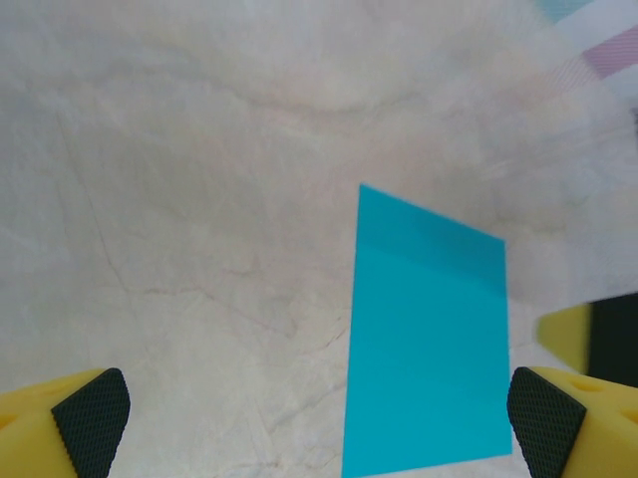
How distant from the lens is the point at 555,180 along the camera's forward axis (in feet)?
1.547

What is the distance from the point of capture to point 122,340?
0.176 meters

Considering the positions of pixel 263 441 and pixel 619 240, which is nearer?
pixel 263 441

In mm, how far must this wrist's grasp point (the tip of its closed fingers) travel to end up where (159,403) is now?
121

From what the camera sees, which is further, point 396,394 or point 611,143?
point 611,143

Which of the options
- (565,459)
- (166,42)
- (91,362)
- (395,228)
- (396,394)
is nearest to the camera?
(565,459)

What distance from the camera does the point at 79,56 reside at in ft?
0.606

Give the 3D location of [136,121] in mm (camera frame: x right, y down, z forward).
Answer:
(-89, -59, 195)

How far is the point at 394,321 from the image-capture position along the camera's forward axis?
0.907 ft

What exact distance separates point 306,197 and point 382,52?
0.156 meters

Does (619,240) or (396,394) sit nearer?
(396,394)

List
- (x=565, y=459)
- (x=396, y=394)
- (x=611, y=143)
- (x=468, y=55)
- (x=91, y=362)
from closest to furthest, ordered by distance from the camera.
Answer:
(x=565, y=459) → (x=91, y=362) → (x=396, y=394) → (x=468, y=55) → (x=611, y=143)

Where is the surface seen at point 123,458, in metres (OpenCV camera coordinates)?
(-0.083, 0.095, 0.168)

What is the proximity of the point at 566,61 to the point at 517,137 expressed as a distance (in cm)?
23.9

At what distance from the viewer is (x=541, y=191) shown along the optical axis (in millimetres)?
445

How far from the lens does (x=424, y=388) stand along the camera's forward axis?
0.283 metres

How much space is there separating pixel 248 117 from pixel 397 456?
0.238m

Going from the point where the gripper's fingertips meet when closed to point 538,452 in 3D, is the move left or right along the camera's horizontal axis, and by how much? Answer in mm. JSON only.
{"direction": "right", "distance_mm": 47}

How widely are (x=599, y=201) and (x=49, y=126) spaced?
643mm

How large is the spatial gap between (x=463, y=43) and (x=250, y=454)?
16.25 inches

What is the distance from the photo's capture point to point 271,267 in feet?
0.743

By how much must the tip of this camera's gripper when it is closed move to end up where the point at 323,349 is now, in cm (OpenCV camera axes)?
(0.5, 3.1, 14.5)

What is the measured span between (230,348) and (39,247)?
99mm

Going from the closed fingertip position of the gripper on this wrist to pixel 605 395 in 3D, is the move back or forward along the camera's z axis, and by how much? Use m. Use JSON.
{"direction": "back", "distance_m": 0.021}

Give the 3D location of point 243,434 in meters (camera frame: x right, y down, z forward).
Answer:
(-0.036, 0.100, 0.201)

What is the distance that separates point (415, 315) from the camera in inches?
11.41

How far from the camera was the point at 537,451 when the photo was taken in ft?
0.271
